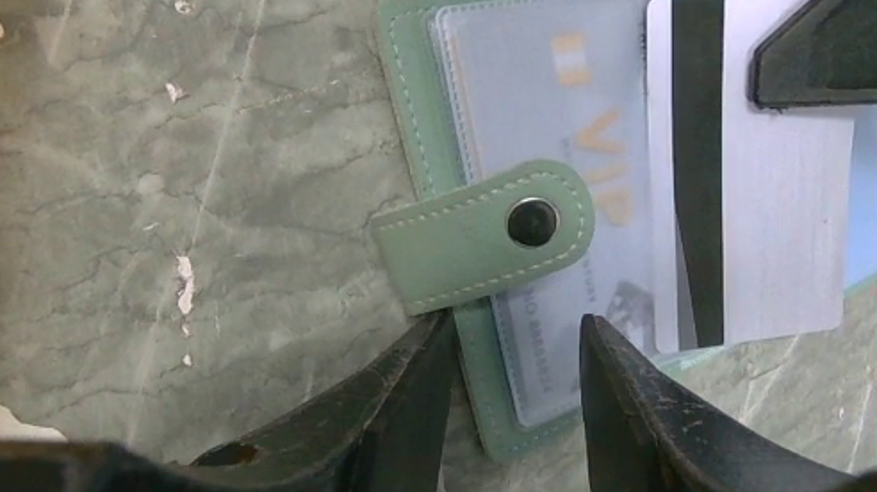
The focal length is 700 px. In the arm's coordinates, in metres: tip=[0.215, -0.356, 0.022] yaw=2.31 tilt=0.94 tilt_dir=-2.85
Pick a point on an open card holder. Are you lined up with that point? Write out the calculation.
Open card holder: at (539, 118)
Going straight down, the gripper lands at: (502, 328)
Error right in the picture ~ 0.008 m
Error up in the picture ~ 0.046 m
Picture right, in the arm's axes = (cos(yaw), sin(yaw)) = (cos(2.31), sin(2.31)) = (-0.674, 0.739)
Picture up, in the arm's axes = (-sin(yaw), cos(yaw)) = (-0.739, -0.674)
Move = error right * picture right + error up * picture up = 0.008 * (-0.674, 0.739) + 0.046 * (-0.739, -0.674) = (-0.039, -0.025) m
Target = tip + move = (0.215, -0.356) + (-0.039, -0.025) = (0.176, -0.381) m
Length of the move = sqrt((-0.039)**2 + (-0.025)**2) = 0.046 m
Lined up (within 0.02 m)? 0.046 >= 0.02, so no
